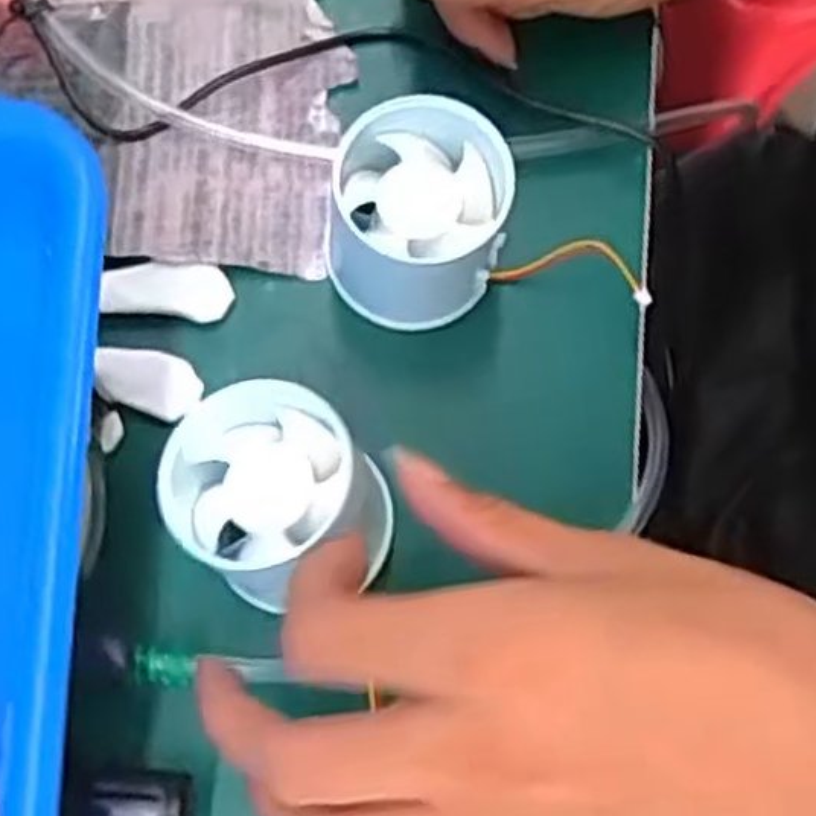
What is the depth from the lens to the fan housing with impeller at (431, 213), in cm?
32.1
